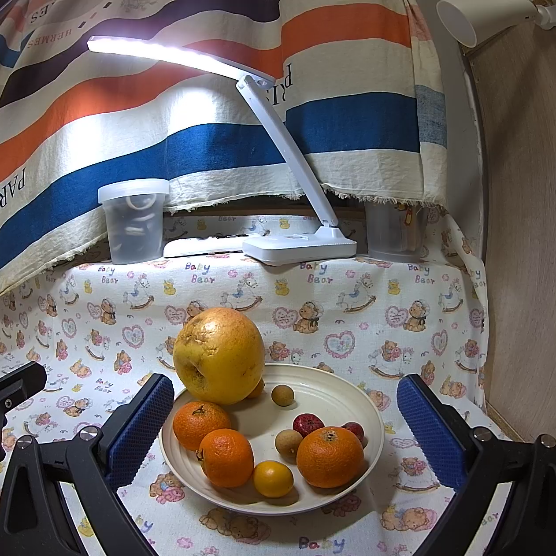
Flicking between left and right images of a stereo camera here, which would appear to jump more: the small orange fruit @ (x=196, y=418) or the white desk lamp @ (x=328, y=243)?
Answer:
the small orange fruit
If the white desk lamp and the small orange fruit @ (x=196, y=418) swapped places, which one would move rightward in the picture, the white desk lamp or the small orange fruit @ (x=196, y=418)?
Answer:
the small orange fruit
Which word wrongly describes where the small orange fruit @ (x=196, y=418) is relative to the white desk lamp, right or left?
Answer:
right
If a robot cleared objects in order of distance from the camera, farthest first, would the white desk lamp be cleared before the large yellow fruit @ (x=218, y=350)?
Answer:
yes
